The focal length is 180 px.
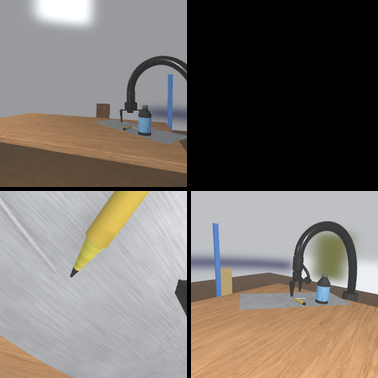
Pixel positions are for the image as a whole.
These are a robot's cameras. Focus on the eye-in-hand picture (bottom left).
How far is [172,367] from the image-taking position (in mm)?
204

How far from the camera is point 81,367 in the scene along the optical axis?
0.655 ft

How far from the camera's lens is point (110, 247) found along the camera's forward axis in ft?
0.374

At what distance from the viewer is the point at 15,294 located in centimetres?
13.9

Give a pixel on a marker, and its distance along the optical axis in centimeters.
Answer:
(126,200), 8.2 centimeters
